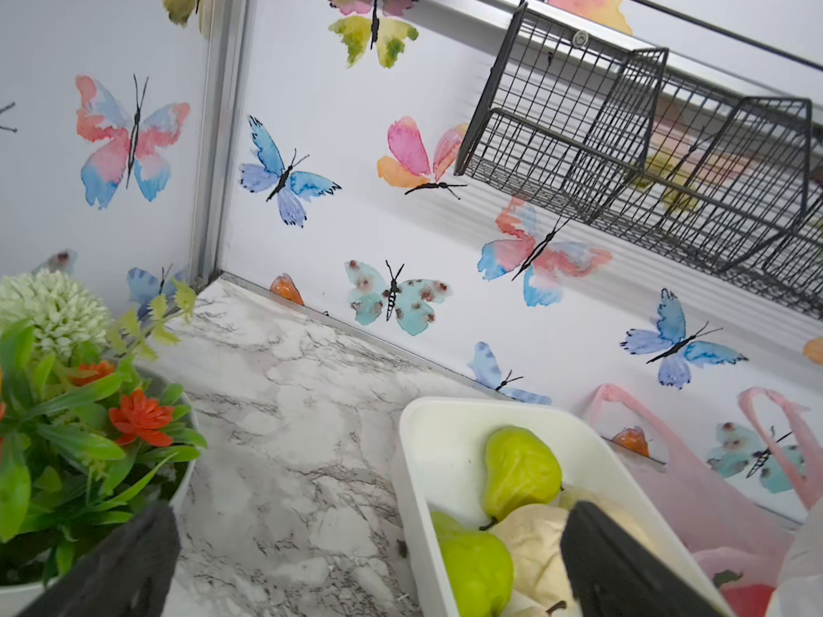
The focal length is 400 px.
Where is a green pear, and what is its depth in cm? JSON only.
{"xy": [522, 468], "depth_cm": 37.3}
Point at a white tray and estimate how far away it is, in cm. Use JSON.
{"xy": [448, 428], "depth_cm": 41.1}
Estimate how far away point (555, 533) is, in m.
0.313
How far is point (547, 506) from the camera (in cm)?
33.8
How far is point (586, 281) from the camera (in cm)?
49.6
